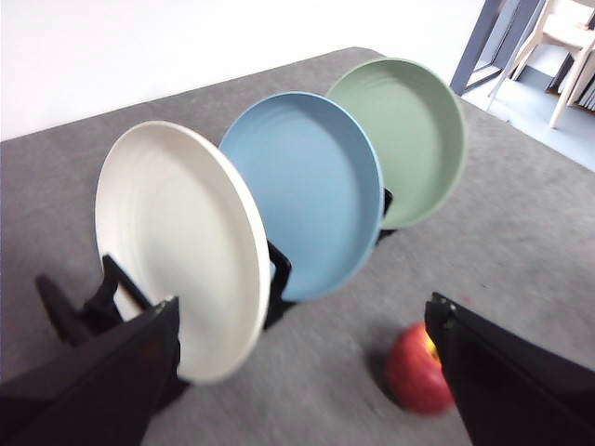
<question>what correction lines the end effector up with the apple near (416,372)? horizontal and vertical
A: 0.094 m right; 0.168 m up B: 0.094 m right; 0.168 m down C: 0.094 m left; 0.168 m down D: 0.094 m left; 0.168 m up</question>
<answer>B</answer>
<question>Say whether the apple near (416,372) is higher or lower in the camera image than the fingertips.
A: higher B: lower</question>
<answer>B</answer>
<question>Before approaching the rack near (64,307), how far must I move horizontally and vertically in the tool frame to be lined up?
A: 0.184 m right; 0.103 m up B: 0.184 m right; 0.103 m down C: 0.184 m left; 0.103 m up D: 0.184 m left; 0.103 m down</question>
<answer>D</answer>
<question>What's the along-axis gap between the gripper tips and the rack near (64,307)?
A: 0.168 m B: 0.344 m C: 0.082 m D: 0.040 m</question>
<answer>A</answer>
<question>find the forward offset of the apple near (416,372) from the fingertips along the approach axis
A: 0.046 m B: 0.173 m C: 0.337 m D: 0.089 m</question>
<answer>B</answer>
